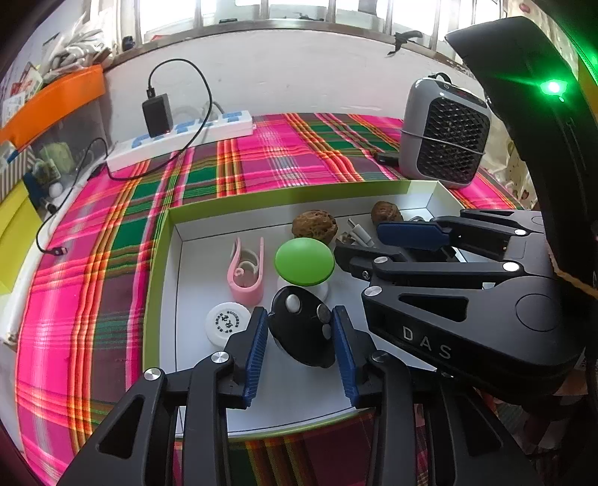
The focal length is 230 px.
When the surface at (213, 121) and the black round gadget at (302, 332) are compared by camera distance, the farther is the surface at (213, 121).
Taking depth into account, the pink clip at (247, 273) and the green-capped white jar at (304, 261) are 37 millimeters apart.
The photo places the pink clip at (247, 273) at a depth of 137 millimeters.
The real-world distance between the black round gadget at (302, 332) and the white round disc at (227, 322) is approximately 38 millimeters.
